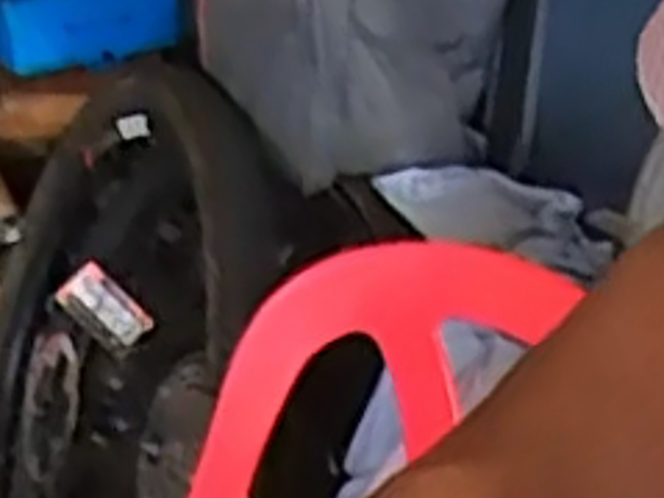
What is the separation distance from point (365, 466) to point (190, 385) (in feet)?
0.797

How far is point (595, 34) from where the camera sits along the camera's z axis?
1419 millimetres

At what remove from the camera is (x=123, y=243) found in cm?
180.2

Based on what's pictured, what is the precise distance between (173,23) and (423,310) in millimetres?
965

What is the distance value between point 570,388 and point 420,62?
3.098 feet

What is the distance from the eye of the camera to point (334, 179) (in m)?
1.419

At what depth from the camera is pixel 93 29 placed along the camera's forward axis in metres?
1.899

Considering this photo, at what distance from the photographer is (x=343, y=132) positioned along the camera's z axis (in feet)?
4.478

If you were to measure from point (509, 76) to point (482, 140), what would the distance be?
6.7 centimetres

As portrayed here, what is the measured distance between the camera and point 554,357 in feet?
1.405

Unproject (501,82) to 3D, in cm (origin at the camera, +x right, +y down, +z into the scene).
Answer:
(16.0, -15.7, 145.9)

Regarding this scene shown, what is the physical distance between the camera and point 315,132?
136.4 centimetres

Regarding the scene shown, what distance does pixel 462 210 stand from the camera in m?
1.381

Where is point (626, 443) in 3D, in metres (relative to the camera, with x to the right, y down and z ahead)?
(0.077, 0.051, 0.408)

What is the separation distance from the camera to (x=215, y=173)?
4.665 ft

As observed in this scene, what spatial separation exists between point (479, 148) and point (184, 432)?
1.259ft

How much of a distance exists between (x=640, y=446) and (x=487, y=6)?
1.045 m

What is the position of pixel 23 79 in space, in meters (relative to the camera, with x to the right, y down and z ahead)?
(-0.365, -0.201, 1.846)
